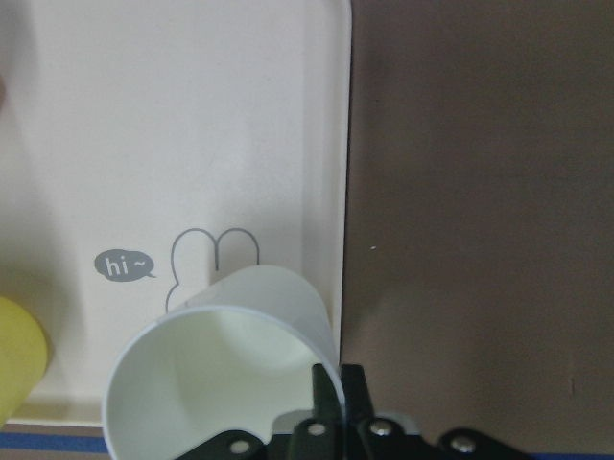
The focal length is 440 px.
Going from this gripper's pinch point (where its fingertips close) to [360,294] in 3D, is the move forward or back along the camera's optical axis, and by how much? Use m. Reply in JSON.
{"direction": "forward", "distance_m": 0.056}

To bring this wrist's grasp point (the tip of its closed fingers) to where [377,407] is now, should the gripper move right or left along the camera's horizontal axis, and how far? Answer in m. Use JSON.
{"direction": "right", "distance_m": 0.023}

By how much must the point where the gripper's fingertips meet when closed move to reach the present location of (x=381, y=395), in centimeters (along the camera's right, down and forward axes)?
(2.4, 2.6, 6.8)

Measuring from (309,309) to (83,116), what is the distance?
13.2 centimetres

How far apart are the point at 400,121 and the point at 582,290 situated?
12.0 centimetres

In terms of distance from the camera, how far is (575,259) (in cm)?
21.0

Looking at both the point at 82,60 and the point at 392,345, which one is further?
the point at 392,345

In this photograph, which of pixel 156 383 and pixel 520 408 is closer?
pixel 156 383

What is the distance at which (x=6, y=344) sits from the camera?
0.628ft

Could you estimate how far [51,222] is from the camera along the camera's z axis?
0.209 metres

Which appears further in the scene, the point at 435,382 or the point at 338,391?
the point at 435,382

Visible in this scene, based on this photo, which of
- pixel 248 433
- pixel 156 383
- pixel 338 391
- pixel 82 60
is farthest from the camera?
pixel 82 60

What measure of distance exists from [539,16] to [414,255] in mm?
115

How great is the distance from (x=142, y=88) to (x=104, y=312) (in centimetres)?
10.9

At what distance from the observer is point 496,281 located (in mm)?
213

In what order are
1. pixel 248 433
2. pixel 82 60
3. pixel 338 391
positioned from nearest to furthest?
1. pixel 248 433
2. pixel 338 391
3. pixel 82 60

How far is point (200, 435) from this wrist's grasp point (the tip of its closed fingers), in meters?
0.060

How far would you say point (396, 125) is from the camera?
0.198 m

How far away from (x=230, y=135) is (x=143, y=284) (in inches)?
3.30

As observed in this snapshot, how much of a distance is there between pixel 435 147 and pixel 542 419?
15.2 centimetres

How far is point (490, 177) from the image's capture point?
0.663 feet

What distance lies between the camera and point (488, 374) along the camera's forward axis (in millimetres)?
224

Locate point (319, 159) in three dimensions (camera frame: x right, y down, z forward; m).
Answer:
(0.005, -0.032, 0.199)

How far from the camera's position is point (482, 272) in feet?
0.696

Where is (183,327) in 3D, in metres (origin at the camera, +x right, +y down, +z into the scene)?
(-0.053, 0.040, 0.188)

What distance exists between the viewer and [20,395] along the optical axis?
0.197 m

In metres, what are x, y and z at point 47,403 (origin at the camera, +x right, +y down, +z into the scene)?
(-0.135, 0.089, 0.228)
